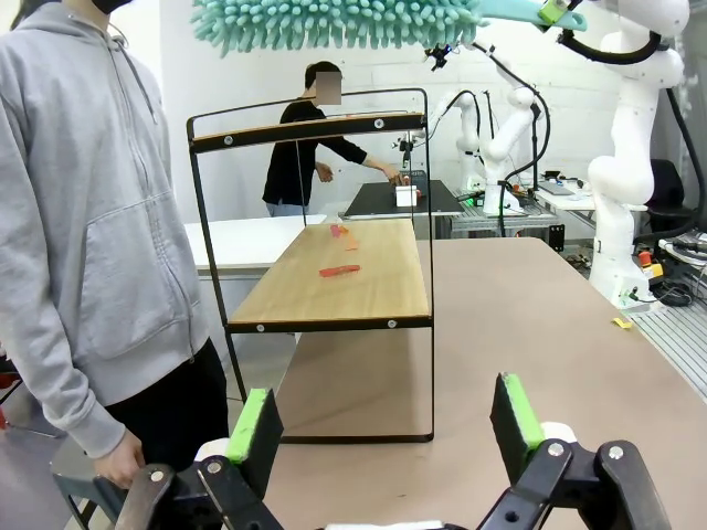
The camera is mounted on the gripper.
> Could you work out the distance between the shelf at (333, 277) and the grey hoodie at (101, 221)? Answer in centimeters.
28.5cm
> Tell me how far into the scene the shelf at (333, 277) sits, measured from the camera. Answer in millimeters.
469mm
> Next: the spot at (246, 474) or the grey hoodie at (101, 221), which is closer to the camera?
the spot at (246, 474)
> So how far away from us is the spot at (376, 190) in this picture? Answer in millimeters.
2556mm
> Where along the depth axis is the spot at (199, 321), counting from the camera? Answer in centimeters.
58.9cm
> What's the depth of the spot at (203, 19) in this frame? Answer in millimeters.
303mm
